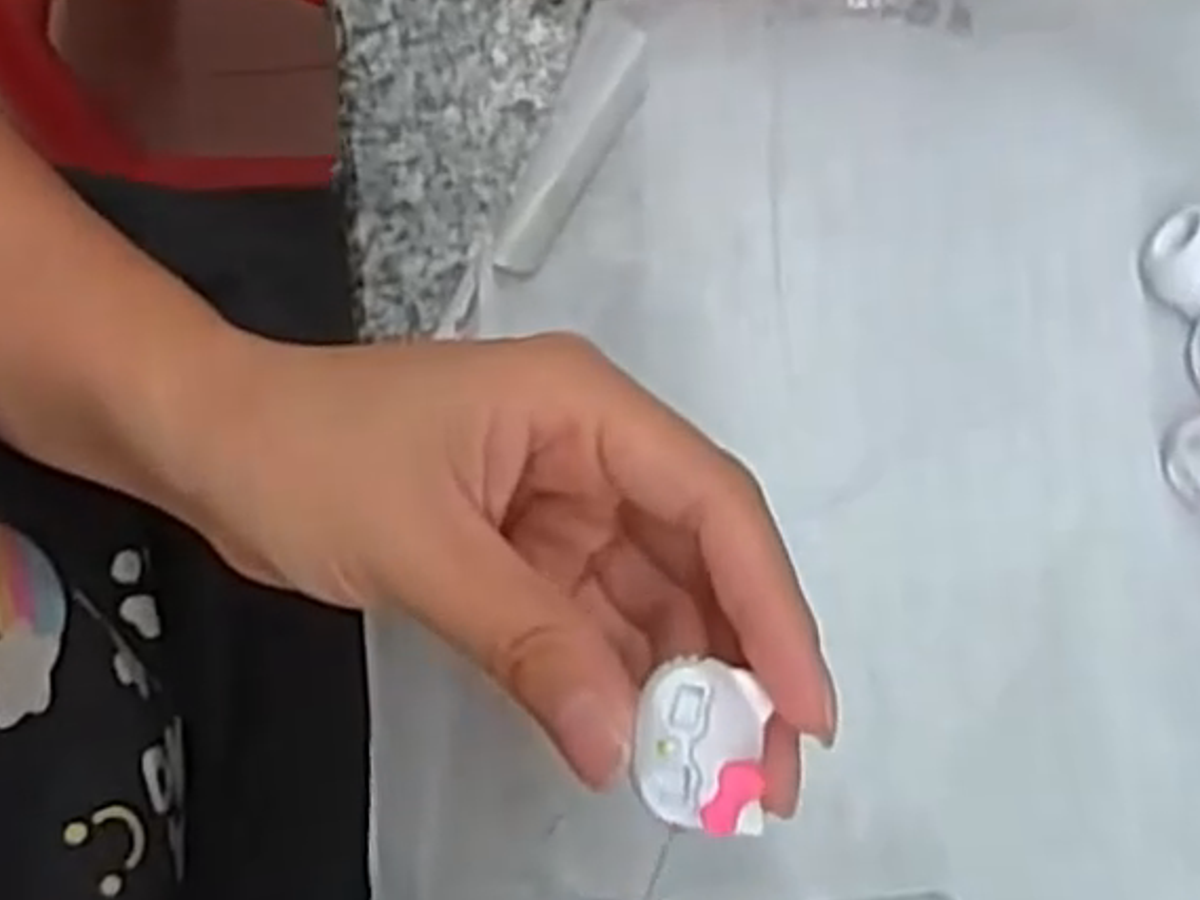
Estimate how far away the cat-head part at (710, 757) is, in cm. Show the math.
Edges: (706, 658), (707, 834)
Real size ≈ 2.7 cm
Size in the image = √((707 − 706)² + (834 − 658)²) = 176 px
Focal length ≈ 1300 px
Distance = focal length × real size ÷ size in the image = 1300 × 2.7 ÷ 176 = 19.9 cm
